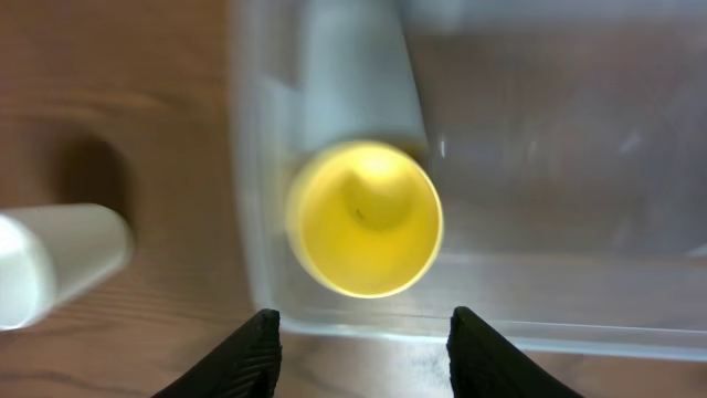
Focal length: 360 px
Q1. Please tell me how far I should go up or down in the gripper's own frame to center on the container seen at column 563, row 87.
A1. Approximately 0.033 m up.

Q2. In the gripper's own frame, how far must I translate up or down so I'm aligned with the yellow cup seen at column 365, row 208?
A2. It's 0.045 m down in the gripper's frame.

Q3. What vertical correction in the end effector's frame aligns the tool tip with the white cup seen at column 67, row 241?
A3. It's 0.059 m down.

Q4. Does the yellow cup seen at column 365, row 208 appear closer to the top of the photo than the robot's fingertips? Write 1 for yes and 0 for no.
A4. 1.

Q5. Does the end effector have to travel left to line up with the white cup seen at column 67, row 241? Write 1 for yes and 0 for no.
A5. 1

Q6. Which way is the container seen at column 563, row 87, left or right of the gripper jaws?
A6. Right, I think.

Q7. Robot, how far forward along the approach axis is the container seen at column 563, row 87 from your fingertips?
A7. Around 0.183 m forward.

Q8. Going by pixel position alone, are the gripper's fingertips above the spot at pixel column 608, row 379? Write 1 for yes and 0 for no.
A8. 1.

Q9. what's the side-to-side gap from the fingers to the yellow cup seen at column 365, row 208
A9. That's 0.007 m to the right.

